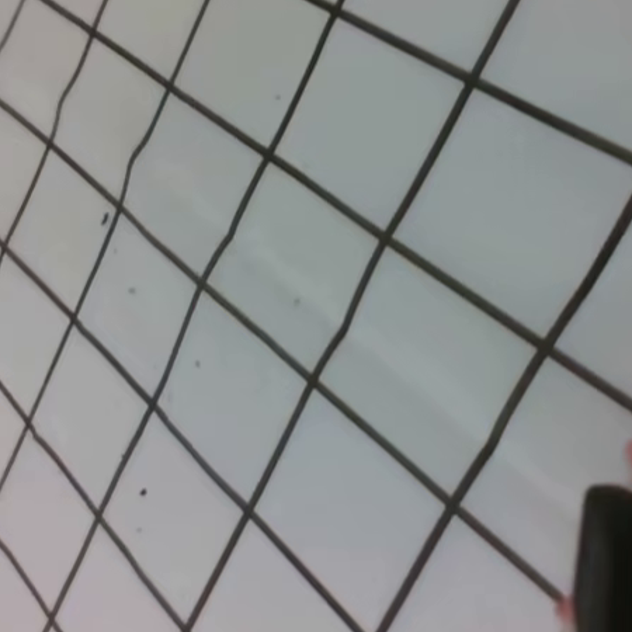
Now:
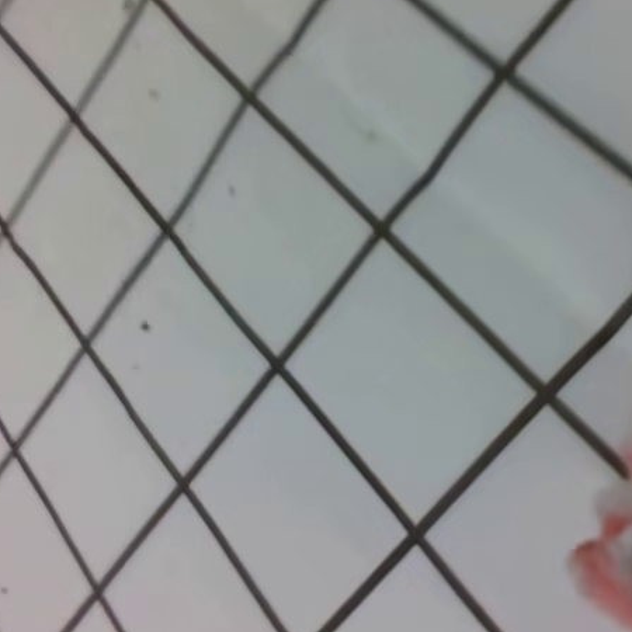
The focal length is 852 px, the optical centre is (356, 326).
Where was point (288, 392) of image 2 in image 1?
[260, 534]
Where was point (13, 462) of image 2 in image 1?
[52, 631]
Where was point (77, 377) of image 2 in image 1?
[94, 548]
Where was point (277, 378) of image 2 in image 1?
[249, 523]
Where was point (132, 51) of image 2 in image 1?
[111, 259]
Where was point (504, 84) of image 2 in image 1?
[387, 249]
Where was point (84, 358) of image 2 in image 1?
[98, 529]
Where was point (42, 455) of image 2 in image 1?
[74, 621]
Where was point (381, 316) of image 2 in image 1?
[323, 457]
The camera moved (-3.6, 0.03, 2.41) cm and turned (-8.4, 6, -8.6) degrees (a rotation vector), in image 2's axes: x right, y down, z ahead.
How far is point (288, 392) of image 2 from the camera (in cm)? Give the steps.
Match in image 1: (260, 534)
Lens distortion: small
Without the rotation = (260, 534) rotated by (8.4, -6, 8.6) degrees = (151, 385)
Parallax in x = 151 - 288 = -137 px
Pixels from centre = 151 - 356 = -205 px
Depth = (focal length · move right - pixels from centre · move ahead) / parallax = (852 · (-3.6) - (-205) · 2.41) / (-137) = (-3067.2 - (-494.05)) / (-137) = -2573.15 / (-137) = 18.8 cm
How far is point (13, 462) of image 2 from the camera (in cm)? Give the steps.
Match in image 1: (52, 631)
Lens distortion: small
Without the rotation = (52, 631) rotated by (8.4, -6, 8.6) degrees = (-73, 452)
Parallax in x = -73 - 13 = -86 px
Pixels from centre = -73 - 356 = -429 px
Depth = (focal length · move right - pixels from centre · move ahead) / parallax = (852 · (-3.6) - (-429) · 2.41) / (-86) = (-3067.2 - (-1033.89)) / (-86) = -2033.31 / (-86) = 23.6 cm
